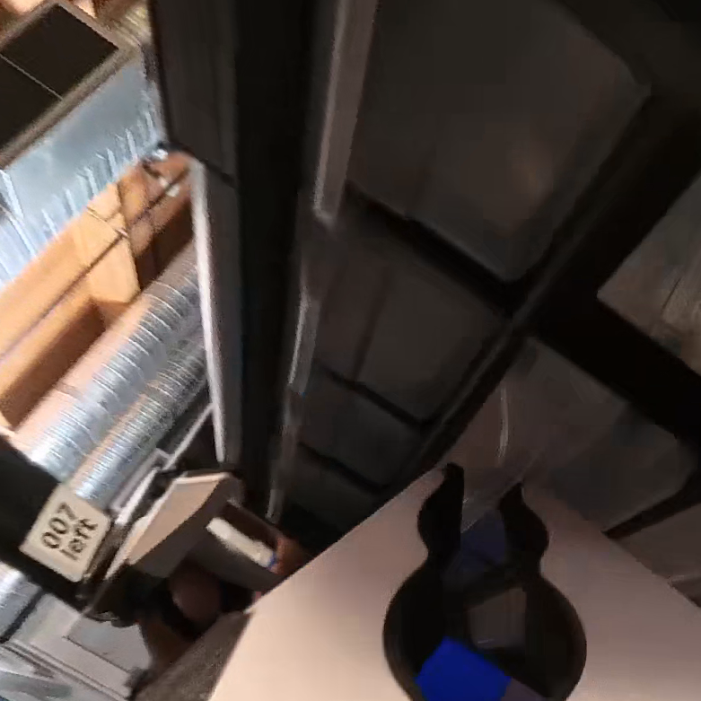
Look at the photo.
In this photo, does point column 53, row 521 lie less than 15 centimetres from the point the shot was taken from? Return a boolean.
False
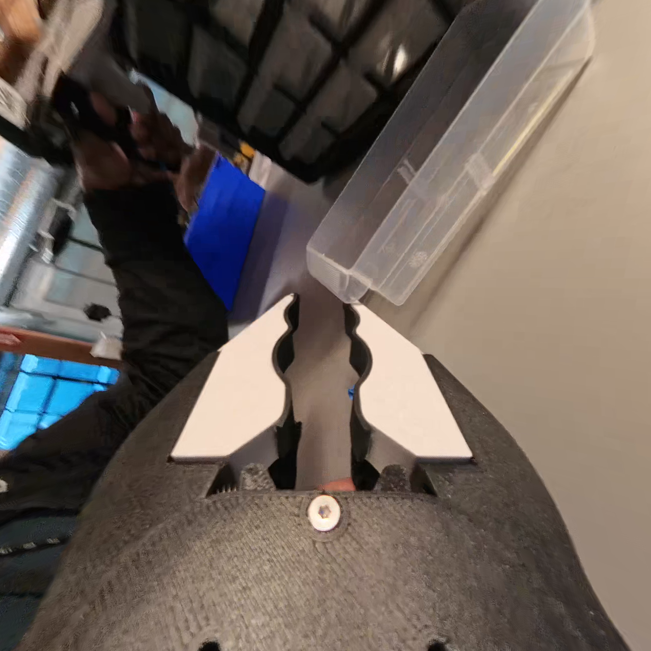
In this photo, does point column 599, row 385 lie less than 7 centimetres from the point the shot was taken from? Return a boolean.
False
